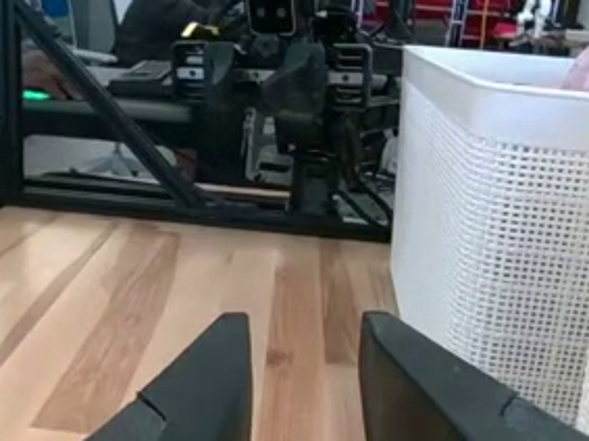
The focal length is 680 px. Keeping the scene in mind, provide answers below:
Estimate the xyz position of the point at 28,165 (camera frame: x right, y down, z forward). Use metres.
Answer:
(-0.356, -0.074, 0.863)

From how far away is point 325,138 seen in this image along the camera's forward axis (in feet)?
2.477

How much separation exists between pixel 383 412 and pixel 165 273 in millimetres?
540

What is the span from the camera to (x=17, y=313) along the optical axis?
50.7 centimetres

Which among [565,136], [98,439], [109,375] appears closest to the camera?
[98,439]

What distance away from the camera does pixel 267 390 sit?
0.444 m

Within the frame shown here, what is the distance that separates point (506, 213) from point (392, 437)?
0.262 m

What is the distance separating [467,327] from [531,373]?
4.2 cm

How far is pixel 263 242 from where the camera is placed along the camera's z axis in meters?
0.734

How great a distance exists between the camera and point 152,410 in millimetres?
70

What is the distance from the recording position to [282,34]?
0.613 meters

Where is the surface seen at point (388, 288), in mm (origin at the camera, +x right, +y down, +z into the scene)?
(85, 63, 636)

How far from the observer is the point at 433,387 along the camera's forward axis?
77 millimetres

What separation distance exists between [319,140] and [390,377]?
2.222ft

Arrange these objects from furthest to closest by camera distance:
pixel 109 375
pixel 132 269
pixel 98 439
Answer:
pixel 132 269 → pixel 109 375 → pixel 98 439

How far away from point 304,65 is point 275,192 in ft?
0.955

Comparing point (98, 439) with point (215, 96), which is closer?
point (98, 439)

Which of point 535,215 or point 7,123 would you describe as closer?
point 535,215

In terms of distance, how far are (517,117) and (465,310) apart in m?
0.103

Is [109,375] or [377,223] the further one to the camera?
[377,223]

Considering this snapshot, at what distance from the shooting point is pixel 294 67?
1.913 ft

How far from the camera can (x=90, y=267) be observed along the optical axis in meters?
0.611

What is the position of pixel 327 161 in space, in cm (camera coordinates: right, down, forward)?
(3.6, -6.8, 78.3)
